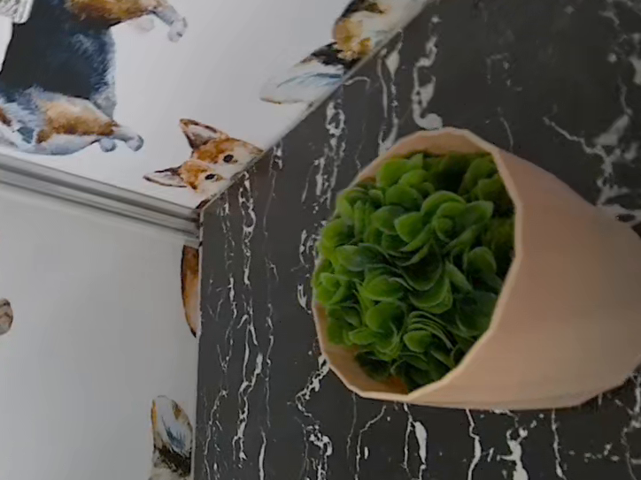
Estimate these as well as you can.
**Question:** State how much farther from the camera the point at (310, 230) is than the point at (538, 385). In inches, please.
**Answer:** Looks like 11.6 inches.

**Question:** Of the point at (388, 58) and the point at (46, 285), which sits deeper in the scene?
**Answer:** I think the point at (46, 285).

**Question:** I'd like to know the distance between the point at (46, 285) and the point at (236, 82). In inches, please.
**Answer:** I'd say 13.3 inches.

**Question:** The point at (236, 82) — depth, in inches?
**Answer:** About 26.6 inches from the camera.

